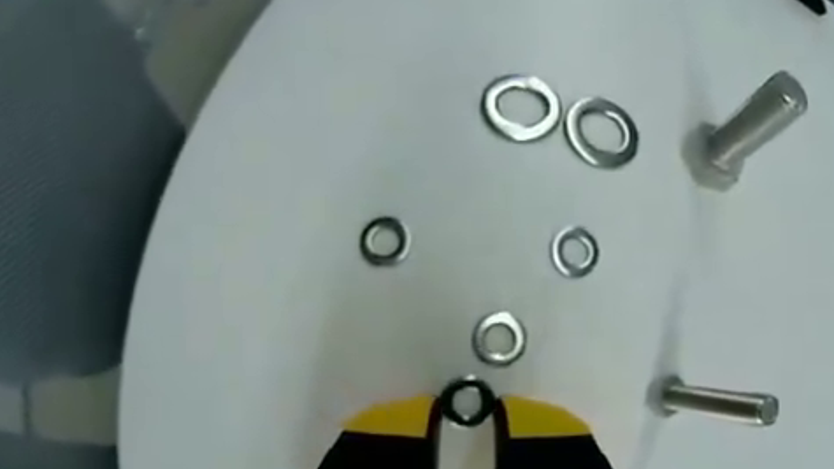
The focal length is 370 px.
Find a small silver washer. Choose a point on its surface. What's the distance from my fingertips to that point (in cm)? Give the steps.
Where the fingertips would meet: pixel (465, 406), depth ≈ 12.5 cm
Small silver washer: pixel (499, 320), depth ≈ 12.9 cm
Ahead = object depth − fingertip depth = 12.9 − 12.5 = 0.4 cm
Right of the fingertips ≈ 1.2 cm
Down from the fingertips ≈ -3.2 cm
Total distance = √(ahead² + right² + down²) = √(0.4² + 1.2² + (-3.2)²) = 3.4 cm
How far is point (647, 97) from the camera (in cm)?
15.7
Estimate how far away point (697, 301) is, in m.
0.13
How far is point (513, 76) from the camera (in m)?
0.16
